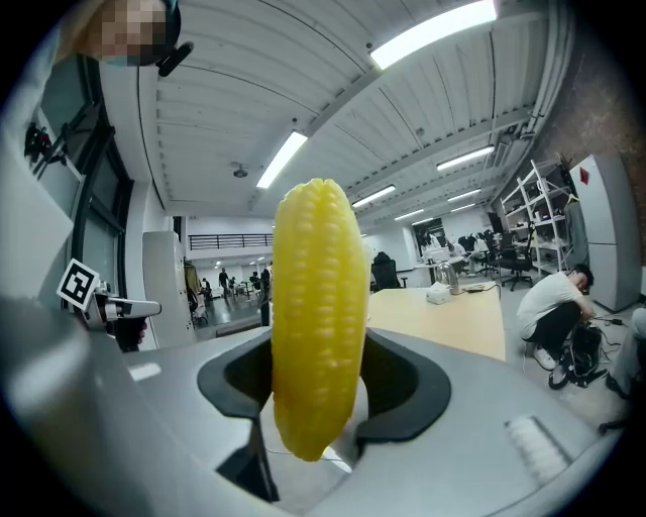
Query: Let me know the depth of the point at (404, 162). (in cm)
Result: Approximately 254.6 cm.
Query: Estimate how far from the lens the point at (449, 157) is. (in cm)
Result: Depth: 245.1 cm.
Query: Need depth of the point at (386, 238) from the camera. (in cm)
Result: The depth is 550.8 cm.
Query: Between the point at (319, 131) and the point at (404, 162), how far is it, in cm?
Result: Just about 194.5 cm.
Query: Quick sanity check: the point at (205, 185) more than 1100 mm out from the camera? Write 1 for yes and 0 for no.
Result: 1
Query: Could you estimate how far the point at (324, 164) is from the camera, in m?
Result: 2.528 m from the camera.
